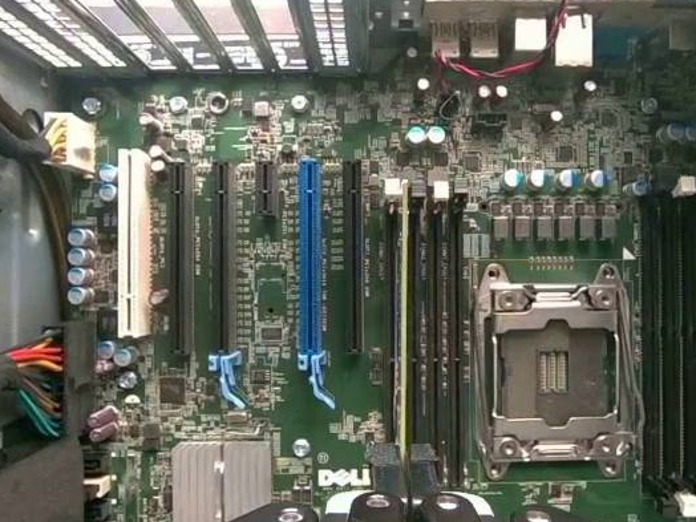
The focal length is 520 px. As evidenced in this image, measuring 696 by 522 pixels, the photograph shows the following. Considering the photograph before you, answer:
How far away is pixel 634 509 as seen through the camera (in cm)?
24.4

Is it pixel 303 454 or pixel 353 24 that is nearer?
pixel 353 24

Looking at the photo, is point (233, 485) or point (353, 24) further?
point (233, 485)

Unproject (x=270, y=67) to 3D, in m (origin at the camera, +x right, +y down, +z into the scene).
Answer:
(-0.036, -0.091, 0.247)

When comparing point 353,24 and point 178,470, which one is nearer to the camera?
point 353,24

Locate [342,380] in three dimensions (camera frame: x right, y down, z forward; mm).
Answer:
(-3, 57, 251)

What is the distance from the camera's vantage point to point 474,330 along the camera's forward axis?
243 mm

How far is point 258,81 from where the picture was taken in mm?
257

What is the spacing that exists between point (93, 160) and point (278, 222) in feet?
0.305

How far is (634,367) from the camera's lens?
0.242 meters

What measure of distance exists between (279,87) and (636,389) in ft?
0.738

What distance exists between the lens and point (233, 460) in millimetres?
245

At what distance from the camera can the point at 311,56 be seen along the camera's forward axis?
0.232m

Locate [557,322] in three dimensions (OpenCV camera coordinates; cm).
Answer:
(10.0, 2.9, 24.4)

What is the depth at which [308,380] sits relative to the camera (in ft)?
0.817

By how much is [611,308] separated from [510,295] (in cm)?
5.0

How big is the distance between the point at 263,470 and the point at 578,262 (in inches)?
7.10

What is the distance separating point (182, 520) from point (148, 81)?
208mm

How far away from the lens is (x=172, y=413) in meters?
0.254

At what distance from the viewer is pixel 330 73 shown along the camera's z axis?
253mm

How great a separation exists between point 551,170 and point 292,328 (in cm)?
14.7
